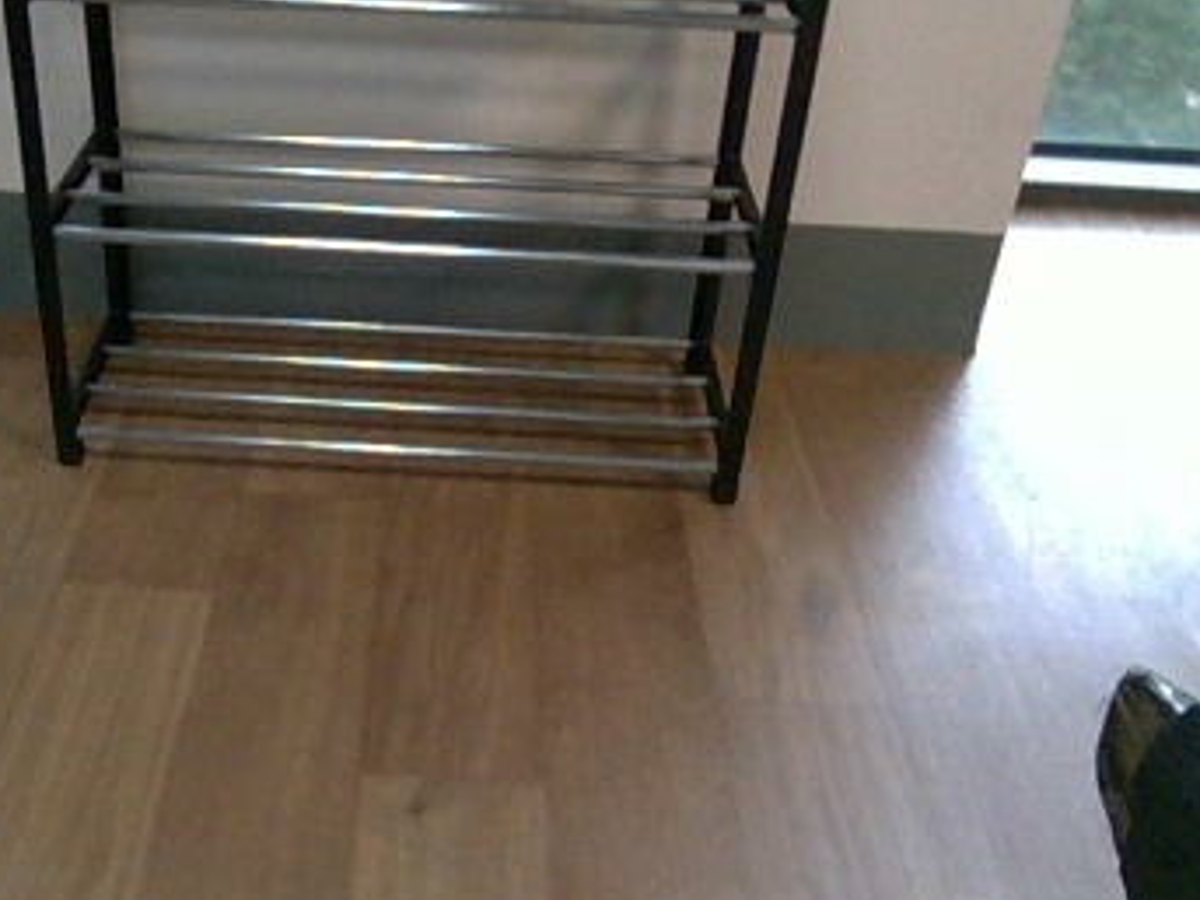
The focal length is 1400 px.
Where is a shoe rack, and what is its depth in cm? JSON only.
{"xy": [215, 386], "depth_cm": 111.5}
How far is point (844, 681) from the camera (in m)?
0.83
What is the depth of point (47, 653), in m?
0.84
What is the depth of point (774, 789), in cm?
76.1
